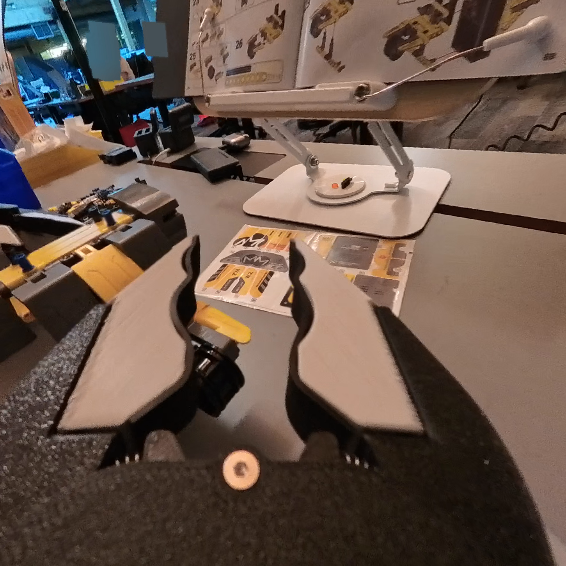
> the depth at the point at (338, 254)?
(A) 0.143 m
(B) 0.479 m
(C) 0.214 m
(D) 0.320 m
D
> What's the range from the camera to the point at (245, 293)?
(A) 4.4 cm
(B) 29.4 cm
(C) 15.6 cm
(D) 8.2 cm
B
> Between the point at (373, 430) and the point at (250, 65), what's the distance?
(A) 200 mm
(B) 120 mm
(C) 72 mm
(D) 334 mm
D
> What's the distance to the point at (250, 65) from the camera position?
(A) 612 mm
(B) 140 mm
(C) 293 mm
C
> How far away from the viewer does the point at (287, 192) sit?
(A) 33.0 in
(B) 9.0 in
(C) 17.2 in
C
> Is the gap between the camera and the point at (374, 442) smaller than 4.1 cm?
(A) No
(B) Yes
A
